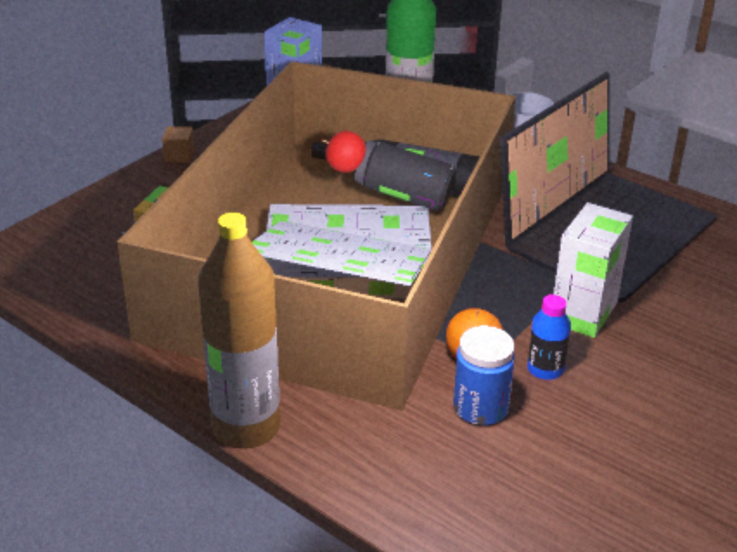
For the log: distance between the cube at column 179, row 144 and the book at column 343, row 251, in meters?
0.50
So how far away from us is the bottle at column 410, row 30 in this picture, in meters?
1.84
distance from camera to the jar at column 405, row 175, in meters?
1.64
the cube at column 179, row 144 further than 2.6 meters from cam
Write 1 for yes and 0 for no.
0
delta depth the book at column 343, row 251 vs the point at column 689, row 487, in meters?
0.23
